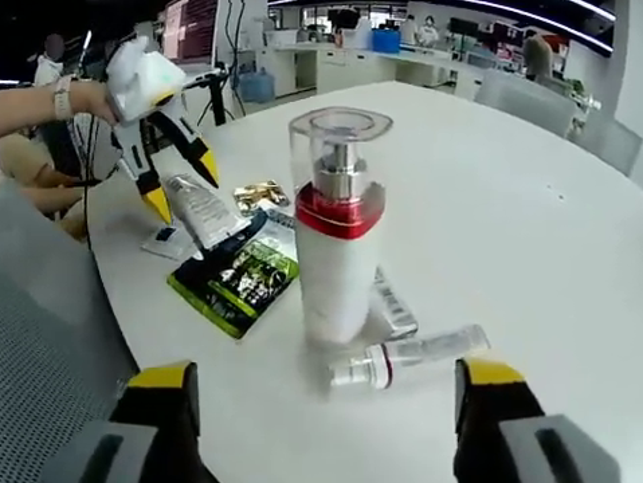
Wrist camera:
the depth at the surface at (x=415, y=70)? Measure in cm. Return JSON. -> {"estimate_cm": 261.3}
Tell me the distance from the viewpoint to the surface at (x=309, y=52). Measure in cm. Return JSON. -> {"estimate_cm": 317.4}
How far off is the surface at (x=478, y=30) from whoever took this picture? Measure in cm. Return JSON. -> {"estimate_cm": 317.0}
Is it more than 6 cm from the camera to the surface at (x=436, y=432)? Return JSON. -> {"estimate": true}
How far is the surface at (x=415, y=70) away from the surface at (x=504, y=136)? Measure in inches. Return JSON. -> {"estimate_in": 105.2}
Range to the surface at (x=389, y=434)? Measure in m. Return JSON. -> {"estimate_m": 0.154}
